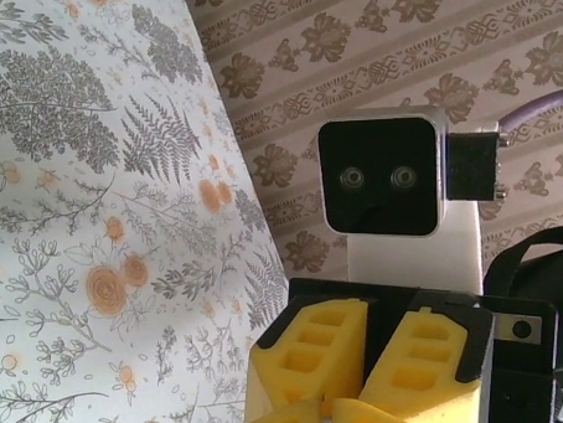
Please report the distance between the lens and the point at column 360, row 117.
(A) 0.087 meters (B) 0.047 meters (C) 0.301 meters (D) 0.162 meters
(D)
Calculate the distance from the point at column 360, row 117 to the point at column 73, row 362.
(A) 0.269 meters (B) 0.123 meters
(A)
How much greater is the camera distance to the point at column 78, row 284 than to the point at column 425, row 377?
(A) 0.130 meters (B) 0.244 meters
(B)
